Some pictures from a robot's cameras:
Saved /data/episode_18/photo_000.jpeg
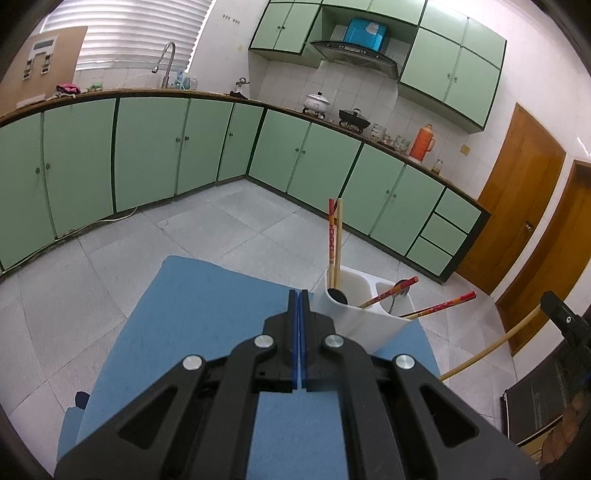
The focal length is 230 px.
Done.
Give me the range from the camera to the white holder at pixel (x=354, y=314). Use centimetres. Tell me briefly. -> Close to 27 cm.
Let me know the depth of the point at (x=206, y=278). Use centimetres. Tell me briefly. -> The depth is 38 cm.
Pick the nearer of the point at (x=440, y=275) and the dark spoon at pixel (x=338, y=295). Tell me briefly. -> Going with the dark spoon at pixel (x=338, y=295).
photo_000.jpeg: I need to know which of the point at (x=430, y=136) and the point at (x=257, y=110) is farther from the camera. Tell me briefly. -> The point at (x=257, y=110) is further away.
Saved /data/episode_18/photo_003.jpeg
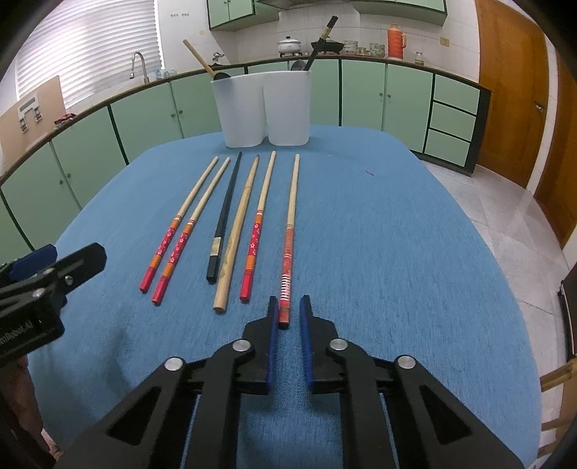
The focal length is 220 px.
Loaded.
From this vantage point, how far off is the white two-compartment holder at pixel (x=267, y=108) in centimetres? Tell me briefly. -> 29 cm from the camera.
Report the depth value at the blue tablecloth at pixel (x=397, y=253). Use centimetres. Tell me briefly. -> Estimated at 15 cm.
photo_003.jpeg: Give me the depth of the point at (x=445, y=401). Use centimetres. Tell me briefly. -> Looks like 4 cm.
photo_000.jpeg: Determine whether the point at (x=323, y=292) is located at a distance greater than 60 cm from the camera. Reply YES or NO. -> NO.
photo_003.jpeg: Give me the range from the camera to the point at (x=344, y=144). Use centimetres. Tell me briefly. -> Depth: 32 cm.
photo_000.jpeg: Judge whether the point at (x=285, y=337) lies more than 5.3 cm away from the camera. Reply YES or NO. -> YES.
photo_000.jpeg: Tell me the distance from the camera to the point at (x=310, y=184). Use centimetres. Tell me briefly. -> 193 cm from the camera.
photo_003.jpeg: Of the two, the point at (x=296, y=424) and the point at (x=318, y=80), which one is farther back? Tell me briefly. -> I'd go with the point at (x=318, y=80).
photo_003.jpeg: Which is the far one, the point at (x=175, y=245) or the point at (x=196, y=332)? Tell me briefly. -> My answer is the point at (x=175, y=245).
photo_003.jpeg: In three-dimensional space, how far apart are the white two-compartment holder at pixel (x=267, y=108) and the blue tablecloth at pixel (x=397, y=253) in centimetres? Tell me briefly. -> Just about 27 cm.
